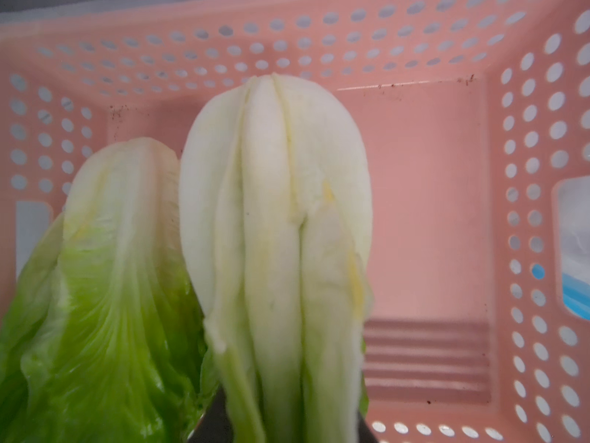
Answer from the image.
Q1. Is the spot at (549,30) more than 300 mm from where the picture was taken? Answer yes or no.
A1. No

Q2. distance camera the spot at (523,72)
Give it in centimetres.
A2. It's about 15.4 cm away.

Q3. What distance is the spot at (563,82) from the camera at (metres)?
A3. Depth: 0.133 m.

